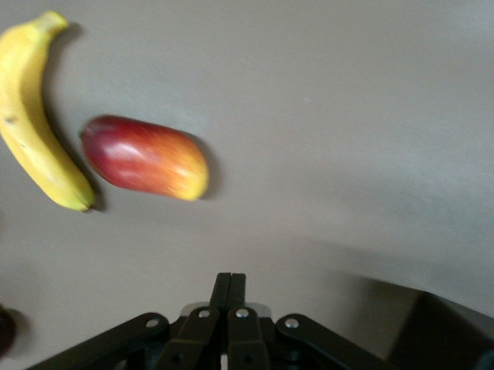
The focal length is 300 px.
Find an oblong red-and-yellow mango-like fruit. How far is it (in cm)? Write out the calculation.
Position in the image: (147, 158)
Edges: (81, 144), (209, 169)
Size in the image = sqrt((209 - 81)^2 + (169 - 144)^2) = 130 px
Real size ≈ 11.5 cm
Distance from the camera = focal length * real size / size in the image = 300 * 11.5 / 130 = 26.5 cm
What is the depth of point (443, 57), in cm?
26.9
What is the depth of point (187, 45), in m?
0.290
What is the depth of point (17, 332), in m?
0.342
